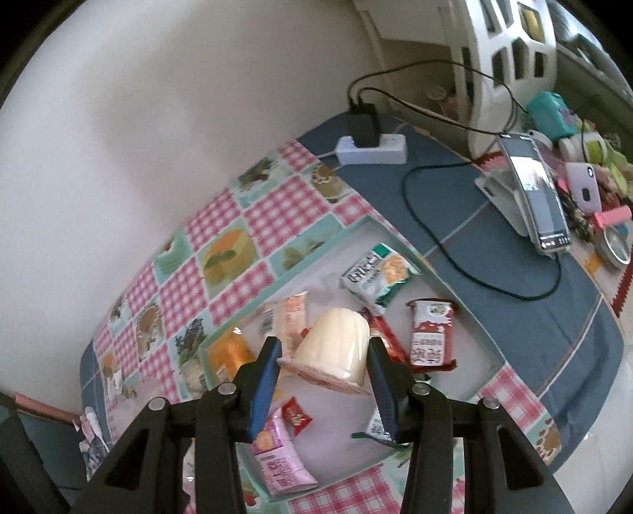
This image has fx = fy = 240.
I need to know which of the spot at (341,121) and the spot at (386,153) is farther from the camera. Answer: spot at (341,121)
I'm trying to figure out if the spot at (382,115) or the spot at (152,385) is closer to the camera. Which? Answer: spot at (152,385)
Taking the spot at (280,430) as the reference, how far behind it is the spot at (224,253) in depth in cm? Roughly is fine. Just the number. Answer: 18
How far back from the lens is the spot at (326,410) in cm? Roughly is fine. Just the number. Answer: 24
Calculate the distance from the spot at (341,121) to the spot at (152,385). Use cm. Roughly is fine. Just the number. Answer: 67
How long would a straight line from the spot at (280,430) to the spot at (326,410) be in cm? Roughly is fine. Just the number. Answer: 6
